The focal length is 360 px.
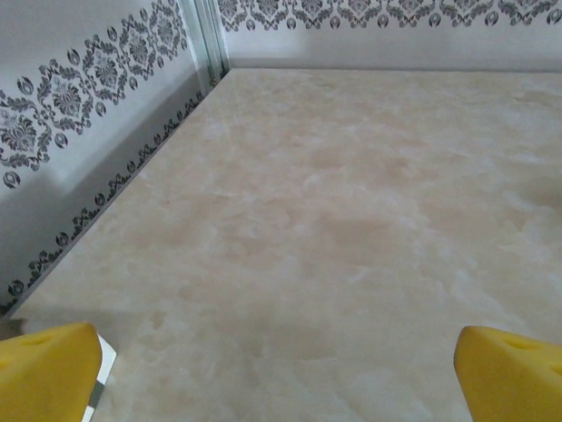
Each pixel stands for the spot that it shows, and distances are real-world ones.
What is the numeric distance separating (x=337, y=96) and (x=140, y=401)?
34.9cm

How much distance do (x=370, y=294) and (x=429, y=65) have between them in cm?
35.5

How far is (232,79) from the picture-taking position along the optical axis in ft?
1.567

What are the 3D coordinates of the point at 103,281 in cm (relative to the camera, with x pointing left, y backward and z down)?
(13.1, -26.0, 5.2)

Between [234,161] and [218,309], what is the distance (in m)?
0.160

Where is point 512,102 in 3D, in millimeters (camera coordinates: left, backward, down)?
(-231, -358, -109)

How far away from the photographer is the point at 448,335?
202mm

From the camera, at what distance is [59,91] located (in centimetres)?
32.7

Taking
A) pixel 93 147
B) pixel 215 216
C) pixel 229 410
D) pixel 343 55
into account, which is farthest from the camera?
pixel 343 55

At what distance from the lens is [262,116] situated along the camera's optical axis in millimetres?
400

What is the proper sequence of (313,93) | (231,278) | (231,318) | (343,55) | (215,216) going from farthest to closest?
(343,55), (313,93), (215,216), (231,278), (231,318)

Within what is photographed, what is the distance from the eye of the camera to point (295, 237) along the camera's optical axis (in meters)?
0.268

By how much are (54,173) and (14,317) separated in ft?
0.475

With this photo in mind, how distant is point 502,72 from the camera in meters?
0.402

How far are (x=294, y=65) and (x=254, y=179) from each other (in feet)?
0.865

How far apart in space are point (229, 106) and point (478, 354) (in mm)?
393

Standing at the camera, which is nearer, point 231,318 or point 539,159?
point 231,318

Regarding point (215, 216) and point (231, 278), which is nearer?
point (231, 278)

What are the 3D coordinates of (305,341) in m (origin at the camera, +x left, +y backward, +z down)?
(-0.014, -0.210, 0.077)

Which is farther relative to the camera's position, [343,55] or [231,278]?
[343,55]

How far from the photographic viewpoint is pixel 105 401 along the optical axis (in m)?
0.198

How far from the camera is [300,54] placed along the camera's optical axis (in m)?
0.499

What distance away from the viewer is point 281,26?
483 mm
